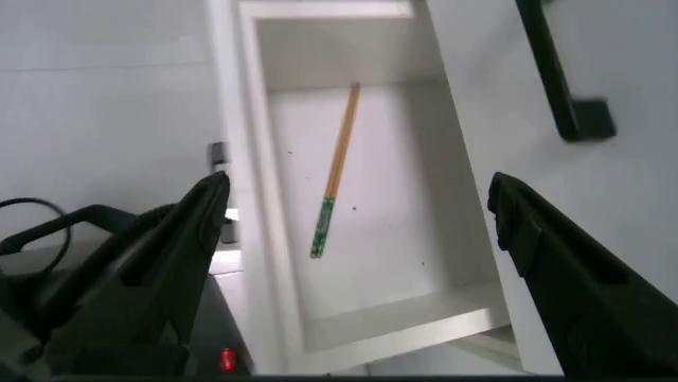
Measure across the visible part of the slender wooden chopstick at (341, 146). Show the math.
Actual size ~ 22.5 cm
Opposite edges: (315, 257), (356, 83)
Size in the image = sqrt((356 - 315)**2 + (257 - 83)**2) = 179 px
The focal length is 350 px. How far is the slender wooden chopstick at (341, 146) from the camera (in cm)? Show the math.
Distance from the camera = focal length * actual size / size in the image = 350 * 22.5 / 179 = 44.0 cm
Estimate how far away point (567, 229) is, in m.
0.091
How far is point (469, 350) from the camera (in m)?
0.303
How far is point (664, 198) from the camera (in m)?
0.146
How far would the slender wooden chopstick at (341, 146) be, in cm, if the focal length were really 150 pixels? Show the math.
Distance from the camera = focal length * actual size / size in the image = 150 * 22.5 / 179 = 18.9 cm
